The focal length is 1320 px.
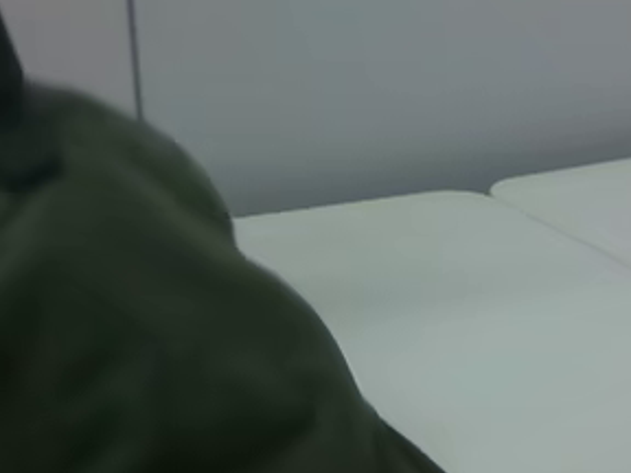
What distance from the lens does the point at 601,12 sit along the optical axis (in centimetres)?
90.8

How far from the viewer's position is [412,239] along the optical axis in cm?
76.1

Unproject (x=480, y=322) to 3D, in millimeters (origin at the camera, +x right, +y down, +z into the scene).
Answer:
(79, 41, 635)

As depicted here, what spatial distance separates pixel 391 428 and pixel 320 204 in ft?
1.200

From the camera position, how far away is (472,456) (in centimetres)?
50.2

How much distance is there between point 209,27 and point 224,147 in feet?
0.247

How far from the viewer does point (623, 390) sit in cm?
55.4

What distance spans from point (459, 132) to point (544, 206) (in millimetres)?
109

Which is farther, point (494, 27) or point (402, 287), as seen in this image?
point (494, 27)

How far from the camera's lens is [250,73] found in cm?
83.4

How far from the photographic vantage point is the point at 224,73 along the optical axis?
2.715 feet

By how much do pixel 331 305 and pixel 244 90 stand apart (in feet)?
0.724

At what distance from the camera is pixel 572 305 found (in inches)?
25.70

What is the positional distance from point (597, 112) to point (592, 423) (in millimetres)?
444

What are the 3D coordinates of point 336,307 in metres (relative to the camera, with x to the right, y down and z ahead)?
(0.010, 0.035, 0.659)

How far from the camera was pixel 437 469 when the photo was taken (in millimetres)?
487

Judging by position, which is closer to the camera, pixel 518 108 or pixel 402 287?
pixel 402 287

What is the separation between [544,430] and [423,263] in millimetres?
211

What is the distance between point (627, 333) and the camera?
2.021 feet

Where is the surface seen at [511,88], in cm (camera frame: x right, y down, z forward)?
(13.1, -9.9, 90.2)
